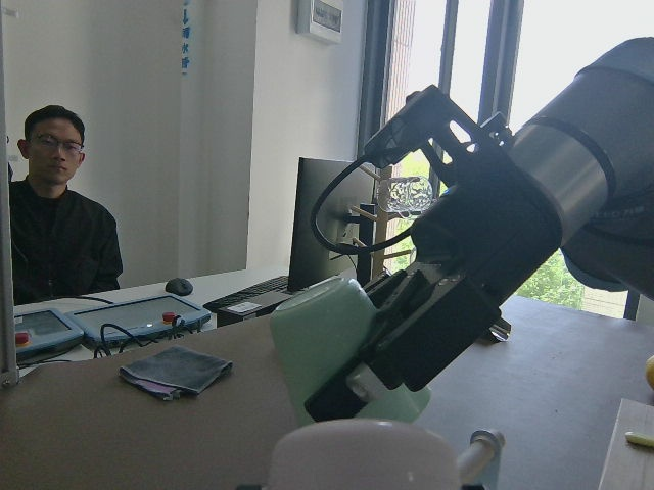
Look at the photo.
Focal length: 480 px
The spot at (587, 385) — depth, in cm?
77.6 cm
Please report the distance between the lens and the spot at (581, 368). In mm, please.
847 mm
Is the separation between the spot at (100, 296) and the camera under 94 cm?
no
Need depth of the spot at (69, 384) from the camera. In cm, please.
67.3 cm
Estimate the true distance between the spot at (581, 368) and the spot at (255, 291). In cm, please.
96.3 cm
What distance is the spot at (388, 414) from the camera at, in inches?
10.8 in
